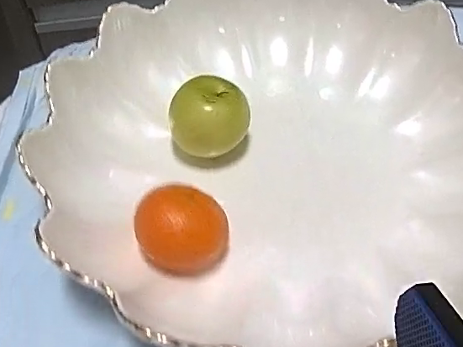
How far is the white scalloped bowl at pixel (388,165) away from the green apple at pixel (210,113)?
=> 4.6 inches
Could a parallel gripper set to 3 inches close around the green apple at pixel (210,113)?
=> yes
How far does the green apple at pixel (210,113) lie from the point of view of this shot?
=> 11.5 inches
